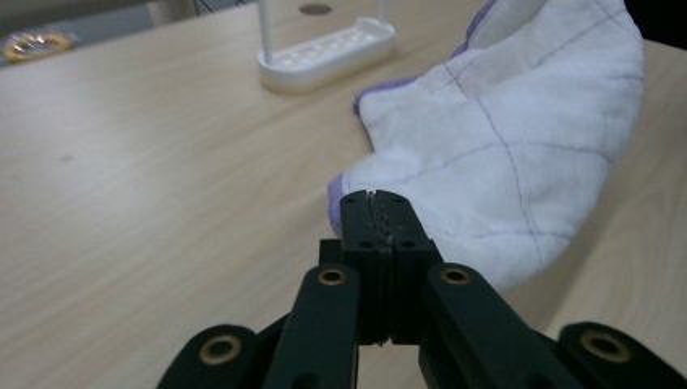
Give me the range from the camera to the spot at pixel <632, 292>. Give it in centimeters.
19.7 cm
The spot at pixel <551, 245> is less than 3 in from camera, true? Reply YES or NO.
NO
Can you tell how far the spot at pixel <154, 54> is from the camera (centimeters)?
39.7 cm
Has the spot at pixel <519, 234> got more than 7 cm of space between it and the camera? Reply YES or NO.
YES
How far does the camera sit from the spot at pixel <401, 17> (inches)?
19.5 in
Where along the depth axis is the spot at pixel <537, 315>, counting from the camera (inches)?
7.3 in
